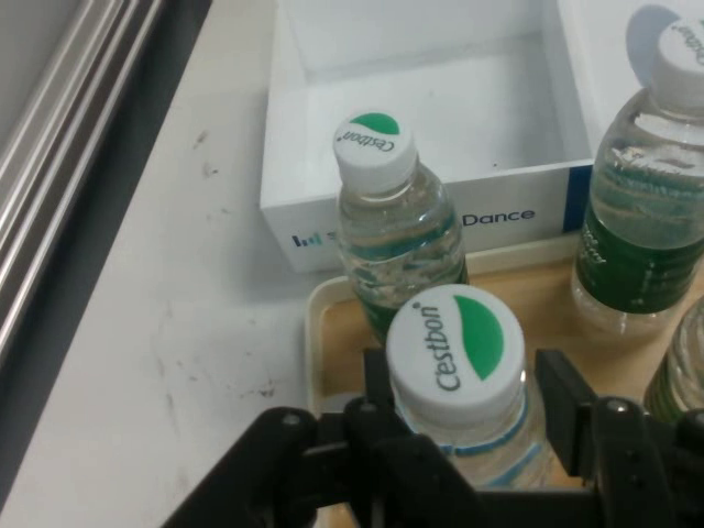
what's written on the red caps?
the caps are white, not red; they say cestbon
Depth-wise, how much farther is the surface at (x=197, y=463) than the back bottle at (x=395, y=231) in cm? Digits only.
11.9
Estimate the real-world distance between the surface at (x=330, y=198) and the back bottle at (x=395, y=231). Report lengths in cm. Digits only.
11.2
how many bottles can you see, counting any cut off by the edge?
there are four bottles in view.
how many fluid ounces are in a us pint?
there are 16 us fluid ounces in a us pint.
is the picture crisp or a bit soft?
a bit soft and grainy
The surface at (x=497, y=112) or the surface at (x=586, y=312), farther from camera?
surface at (x=497, y=112)
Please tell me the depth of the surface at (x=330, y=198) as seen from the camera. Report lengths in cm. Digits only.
38.9
